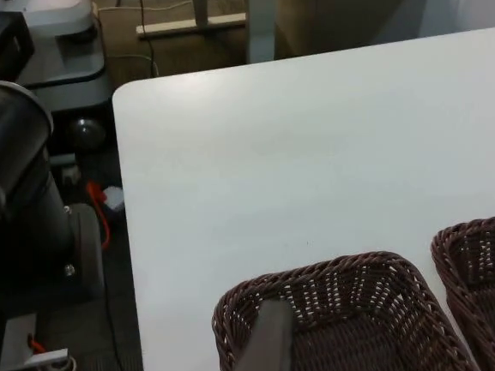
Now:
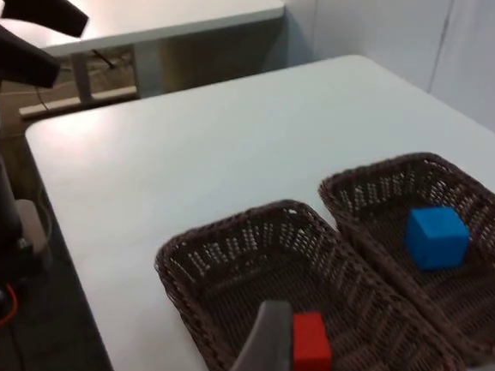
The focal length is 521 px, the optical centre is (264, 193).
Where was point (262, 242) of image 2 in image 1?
[349, 299]
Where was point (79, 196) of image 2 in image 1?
[153, 189]
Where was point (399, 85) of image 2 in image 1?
out of view
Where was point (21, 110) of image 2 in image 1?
[138, 29]
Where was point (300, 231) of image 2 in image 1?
[399, 297]
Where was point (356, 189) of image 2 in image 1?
[483, 247]
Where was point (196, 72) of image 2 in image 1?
[318, 10]
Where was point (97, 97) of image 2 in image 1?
[213, 21]
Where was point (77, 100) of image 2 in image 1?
[193, 23]
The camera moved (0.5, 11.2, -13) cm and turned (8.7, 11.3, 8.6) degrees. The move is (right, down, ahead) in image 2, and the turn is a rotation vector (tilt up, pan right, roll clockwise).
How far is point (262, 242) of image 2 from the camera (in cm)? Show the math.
Match in image 1: (349, 299)
Lens distortion: small
Corrected for the turn = (349, 299) rotated by (-8.7, -11.3, -8.6) degrees = (268, 375)
Shift in y = 375 - 242 = 133 px
Pixels from centre = 375 - 193 = 182 px
Depth = (focal length × move down - pixels from centre × move ahead) / shift = (521 × 11.2 - 182 × (-13)) / 133 = (5835.2 - (-2366)) / 133 = 8201.2 / 133 = 61.7 cm
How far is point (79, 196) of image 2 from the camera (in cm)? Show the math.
Match in image 1: (153, 189)
Lens distortion: small
Corrected for the turn = (153, 189) rotated by (-8.7, -11.3, -8.6) degrees = (44, 297)
Shift in y = 297 - 196 = 101 px
Pixels from centre = 297 - 193 = 104 px
Depth = (focal length × move down - pixels from centre × move ahead) / shift = (521 × 11.2 - 104 × (-13)) / 101 = (5835.2 - (-1352)) / 101 = 7187.2 / 101 = 71.2 cm
